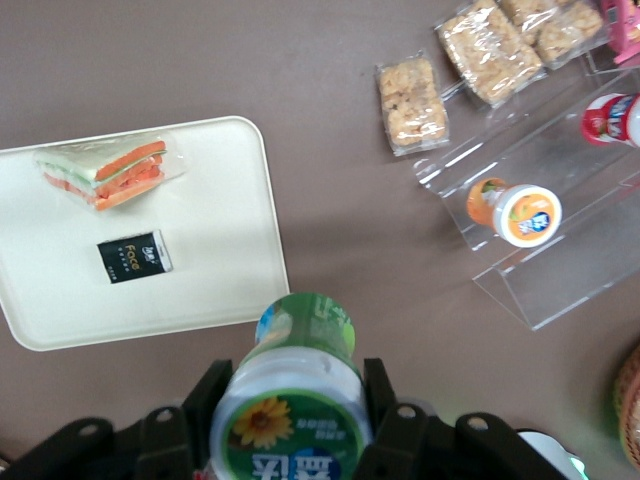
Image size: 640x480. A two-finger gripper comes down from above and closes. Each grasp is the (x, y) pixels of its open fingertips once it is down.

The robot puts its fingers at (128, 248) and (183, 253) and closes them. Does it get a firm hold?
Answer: No

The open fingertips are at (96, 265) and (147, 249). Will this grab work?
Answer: No

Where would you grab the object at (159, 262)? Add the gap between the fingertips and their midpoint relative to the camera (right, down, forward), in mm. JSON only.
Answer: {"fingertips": [[129, 226], [148, 280]], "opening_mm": 75, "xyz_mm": [-241, 17, 500]}

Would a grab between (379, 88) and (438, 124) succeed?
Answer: No

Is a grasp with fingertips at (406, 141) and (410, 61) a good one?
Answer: No

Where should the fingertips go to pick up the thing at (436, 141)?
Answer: [[371, 112], [446, 97]]

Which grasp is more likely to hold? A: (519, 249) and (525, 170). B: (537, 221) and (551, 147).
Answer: A

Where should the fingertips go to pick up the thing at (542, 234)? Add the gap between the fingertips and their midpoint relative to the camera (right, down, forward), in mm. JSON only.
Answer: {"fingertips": [[497, 248], [530, 173]], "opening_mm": 76, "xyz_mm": [180, -27, 364]}

